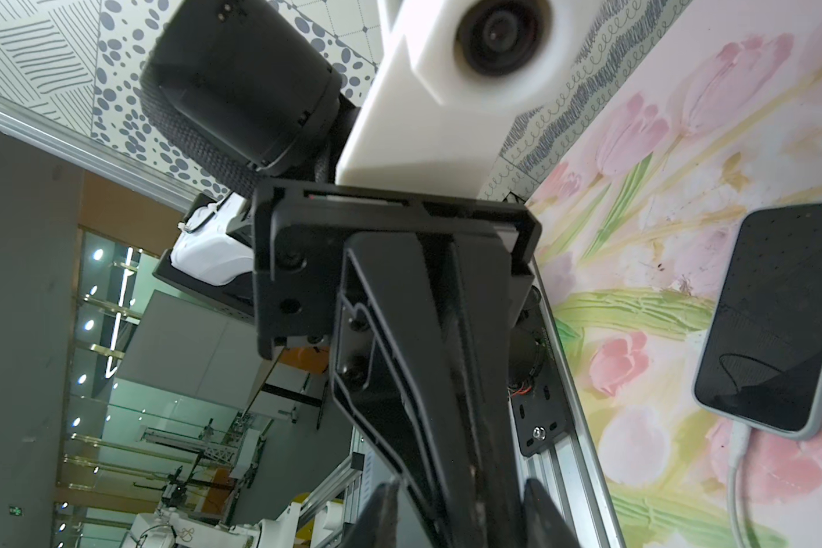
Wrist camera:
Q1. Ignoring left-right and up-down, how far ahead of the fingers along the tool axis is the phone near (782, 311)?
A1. about 16.6 centimeters

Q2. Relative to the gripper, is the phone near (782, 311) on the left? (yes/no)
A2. no

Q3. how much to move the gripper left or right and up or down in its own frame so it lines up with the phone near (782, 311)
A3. 22.0 centimeters right, 4.7 centimeters down

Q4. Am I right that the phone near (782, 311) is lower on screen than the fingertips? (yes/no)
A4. no

